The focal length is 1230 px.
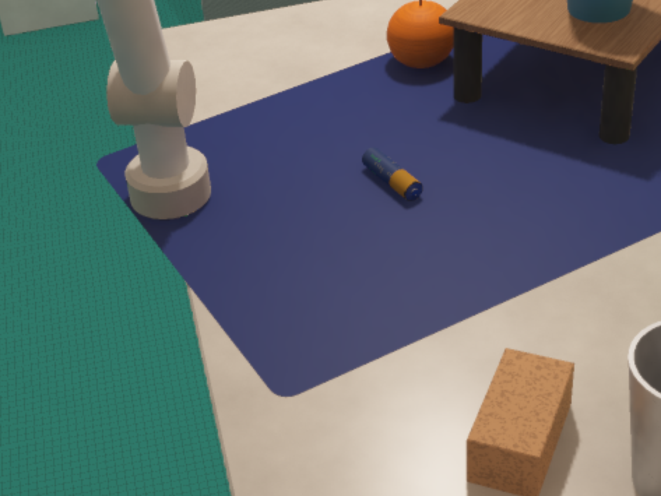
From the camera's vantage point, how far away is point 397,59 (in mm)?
1185

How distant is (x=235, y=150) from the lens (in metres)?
1.108

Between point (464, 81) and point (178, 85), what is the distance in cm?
29.3

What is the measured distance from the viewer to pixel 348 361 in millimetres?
886

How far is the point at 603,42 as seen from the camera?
3.405ft

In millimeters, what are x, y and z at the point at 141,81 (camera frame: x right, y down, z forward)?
(-147, -130, 954)

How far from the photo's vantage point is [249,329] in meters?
0.919

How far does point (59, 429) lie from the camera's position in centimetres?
197.7

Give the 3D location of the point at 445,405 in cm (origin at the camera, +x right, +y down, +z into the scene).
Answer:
(7.8, 10.8, 84.6)

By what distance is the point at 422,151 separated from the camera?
3.563 feet

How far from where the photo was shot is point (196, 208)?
1.033 m

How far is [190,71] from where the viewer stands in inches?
39.11

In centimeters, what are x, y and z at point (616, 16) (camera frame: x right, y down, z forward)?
(24.1, -19.6, 106.1)
